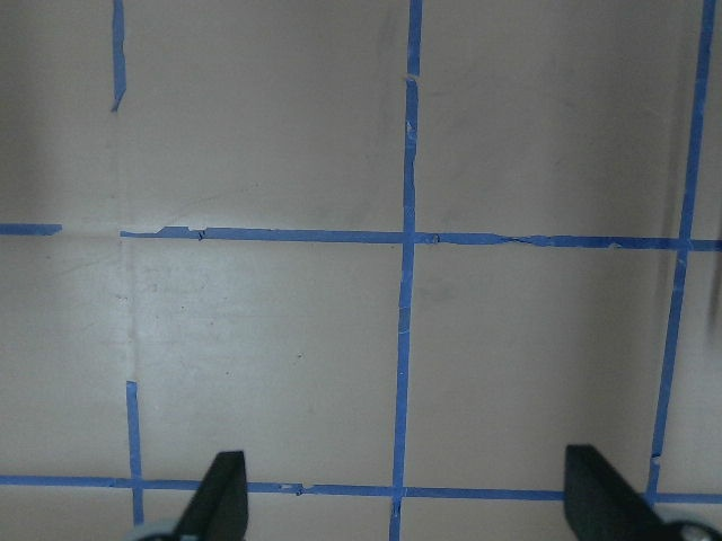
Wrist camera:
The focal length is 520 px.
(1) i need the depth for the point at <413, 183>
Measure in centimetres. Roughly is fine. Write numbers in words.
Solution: forty-four centimetres
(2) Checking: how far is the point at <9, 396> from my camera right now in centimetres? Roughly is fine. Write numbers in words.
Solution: forty-eight centimetres
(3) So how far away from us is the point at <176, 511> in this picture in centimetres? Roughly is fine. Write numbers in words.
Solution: forty-nine centimetres
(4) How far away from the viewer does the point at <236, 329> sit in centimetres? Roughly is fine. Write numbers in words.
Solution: forty-six centimetres
